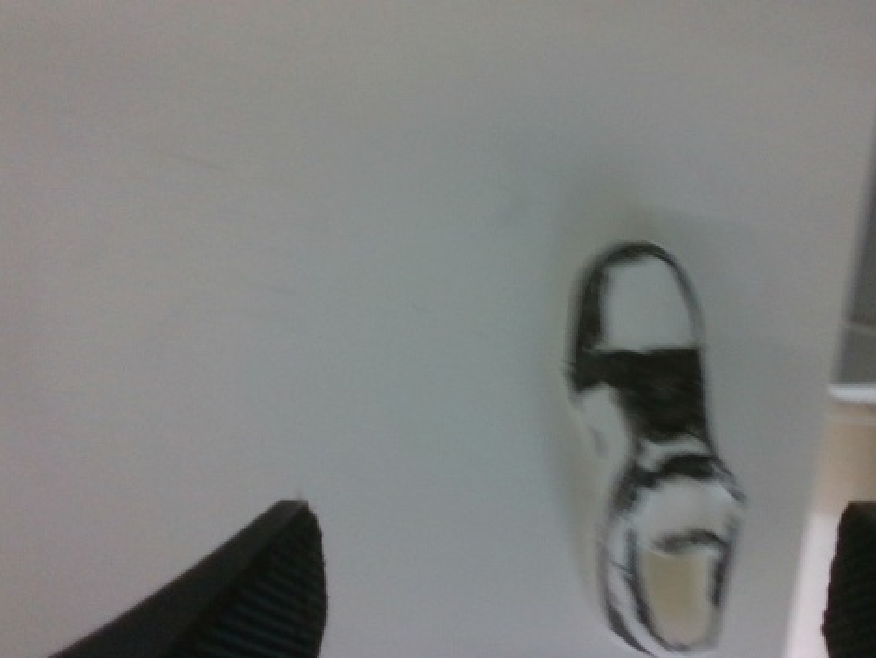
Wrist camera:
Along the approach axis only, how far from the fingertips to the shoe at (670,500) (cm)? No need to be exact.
About 15 centimeters.
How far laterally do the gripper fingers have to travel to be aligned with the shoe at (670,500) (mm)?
Best guess: 41 millimeters to the right.
